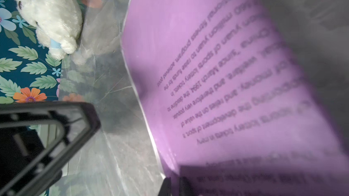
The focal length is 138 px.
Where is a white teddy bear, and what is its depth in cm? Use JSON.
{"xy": [51, 17], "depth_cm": 29.3}
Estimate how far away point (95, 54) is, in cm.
25.8
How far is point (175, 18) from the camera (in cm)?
8.1
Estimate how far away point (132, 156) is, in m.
0.145
